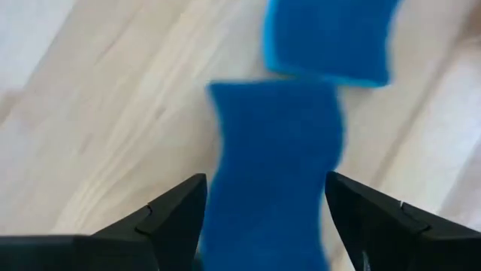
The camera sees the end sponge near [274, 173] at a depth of thirteen centimetres.
